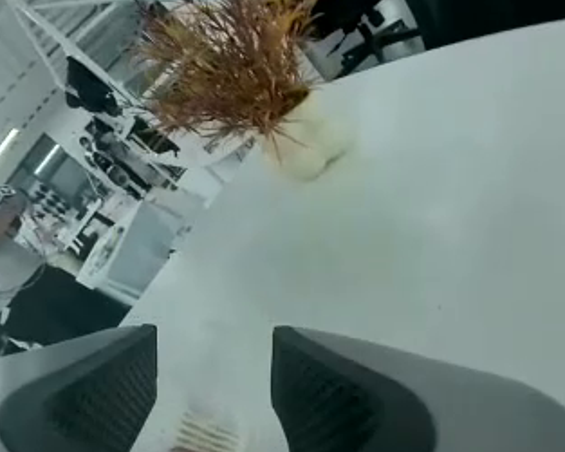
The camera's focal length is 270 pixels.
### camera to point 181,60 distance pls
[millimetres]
The depth is 178 millimetres.

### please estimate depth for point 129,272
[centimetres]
108.2 centimetres.

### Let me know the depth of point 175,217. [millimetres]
About 1499 millimetres.

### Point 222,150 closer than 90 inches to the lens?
Yep

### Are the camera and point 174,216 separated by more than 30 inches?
Yep

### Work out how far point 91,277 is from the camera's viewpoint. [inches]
Roughly 43.1 inches.

